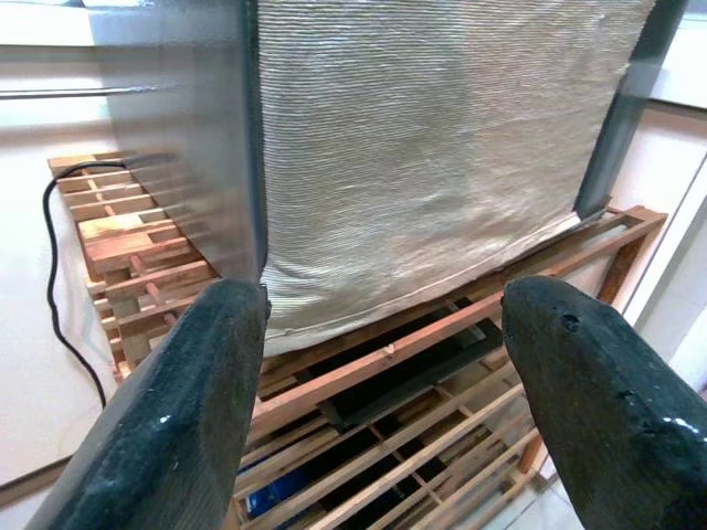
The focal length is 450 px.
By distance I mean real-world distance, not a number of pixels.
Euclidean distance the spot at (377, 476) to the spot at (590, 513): 426 millimeters.
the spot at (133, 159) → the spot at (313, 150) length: 396 millimeters.
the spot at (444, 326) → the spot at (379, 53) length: 208 millimeters.
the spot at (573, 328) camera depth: 73 millimeters.
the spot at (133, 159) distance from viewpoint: 527 millimeters.
